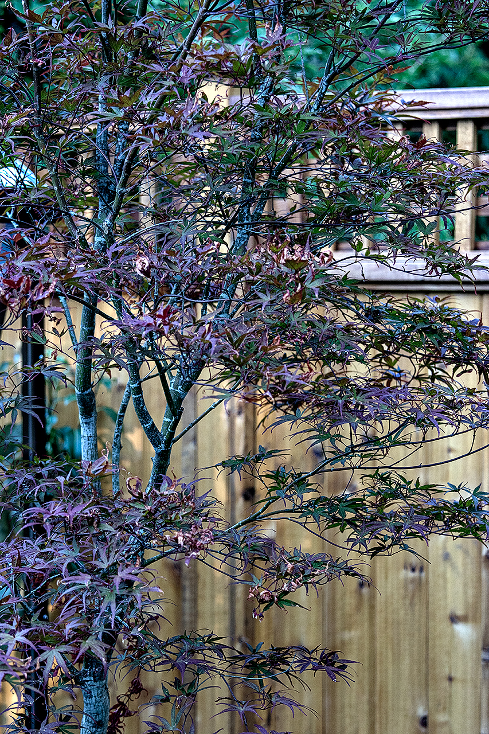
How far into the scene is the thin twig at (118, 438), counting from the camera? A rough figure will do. Depth: 171 centimetres.
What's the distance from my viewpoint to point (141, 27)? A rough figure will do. About 147 centimetres.
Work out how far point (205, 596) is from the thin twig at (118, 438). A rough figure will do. The distance is about 51 centimetres.
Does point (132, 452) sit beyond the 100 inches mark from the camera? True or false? False.
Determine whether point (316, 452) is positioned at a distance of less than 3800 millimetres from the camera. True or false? True.
